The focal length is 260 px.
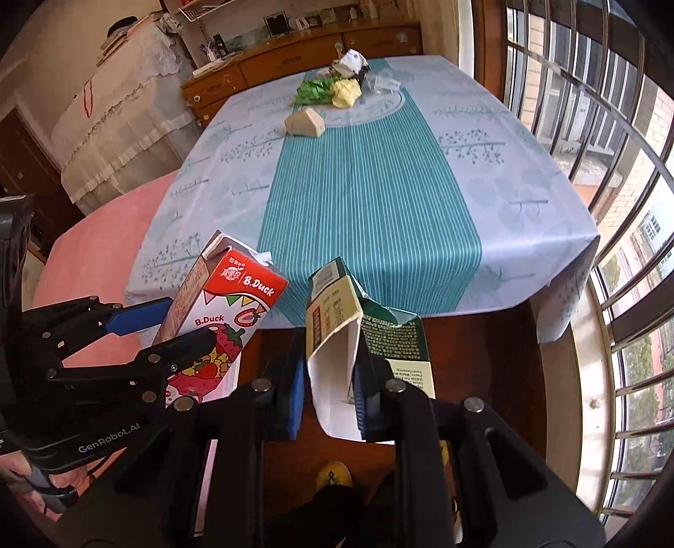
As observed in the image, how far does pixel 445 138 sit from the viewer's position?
1.007 feet

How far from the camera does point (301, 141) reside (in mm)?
378

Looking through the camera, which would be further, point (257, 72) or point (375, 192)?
point (257, 72)

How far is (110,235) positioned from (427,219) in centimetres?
100.0

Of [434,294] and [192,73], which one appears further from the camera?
[192,73]

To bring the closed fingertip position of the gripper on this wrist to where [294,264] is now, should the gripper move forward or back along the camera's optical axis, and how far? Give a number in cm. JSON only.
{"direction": "forward", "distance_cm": 12.8}

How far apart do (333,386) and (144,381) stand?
0.084 meters

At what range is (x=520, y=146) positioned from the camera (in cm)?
27.1

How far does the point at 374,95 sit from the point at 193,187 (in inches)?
14.78

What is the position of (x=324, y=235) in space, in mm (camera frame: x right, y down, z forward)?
(-5, -32, 266)

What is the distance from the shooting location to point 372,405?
7.1cm

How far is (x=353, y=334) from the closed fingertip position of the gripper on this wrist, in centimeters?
3.7

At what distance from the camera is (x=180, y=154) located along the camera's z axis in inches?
46.72

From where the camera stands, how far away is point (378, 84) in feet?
1.305

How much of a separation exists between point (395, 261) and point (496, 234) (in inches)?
4.32

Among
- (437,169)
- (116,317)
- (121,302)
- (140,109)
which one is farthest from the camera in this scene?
(140,109)

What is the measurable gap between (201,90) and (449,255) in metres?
1.385

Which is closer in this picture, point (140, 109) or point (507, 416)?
point (507, 416)

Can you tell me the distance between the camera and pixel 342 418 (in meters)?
0.106

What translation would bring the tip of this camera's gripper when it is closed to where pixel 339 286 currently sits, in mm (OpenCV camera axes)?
(4, -27, -5)

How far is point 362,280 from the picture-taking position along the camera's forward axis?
0.853 ft

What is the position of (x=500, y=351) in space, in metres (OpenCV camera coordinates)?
(0.567, 0.281, 0.694)

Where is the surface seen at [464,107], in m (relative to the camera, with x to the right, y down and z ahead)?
(0.233, -0.276, 0.344)

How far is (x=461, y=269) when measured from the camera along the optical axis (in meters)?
0.242

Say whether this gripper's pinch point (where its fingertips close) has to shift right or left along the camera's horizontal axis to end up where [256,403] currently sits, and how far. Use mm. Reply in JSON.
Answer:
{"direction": "left", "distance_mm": 23}

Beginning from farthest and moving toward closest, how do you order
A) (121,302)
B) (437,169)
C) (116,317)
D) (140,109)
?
1. (140,109)
2. (121,302)
3. (437,169)
4. (116,317)

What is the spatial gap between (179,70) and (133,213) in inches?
37.99
